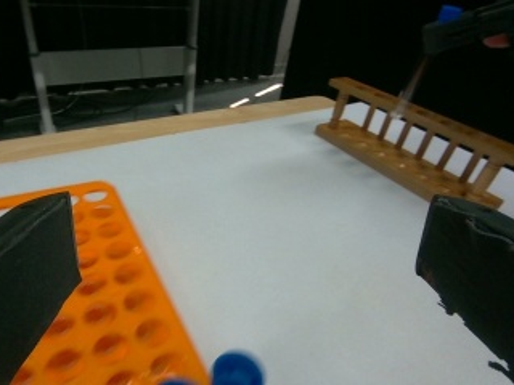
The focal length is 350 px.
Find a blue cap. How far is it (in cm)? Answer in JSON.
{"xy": [235, 366], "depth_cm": 11.0}
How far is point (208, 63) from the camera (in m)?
2.438
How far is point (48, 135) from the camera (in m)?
0.493
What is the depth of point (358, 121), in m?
0.593
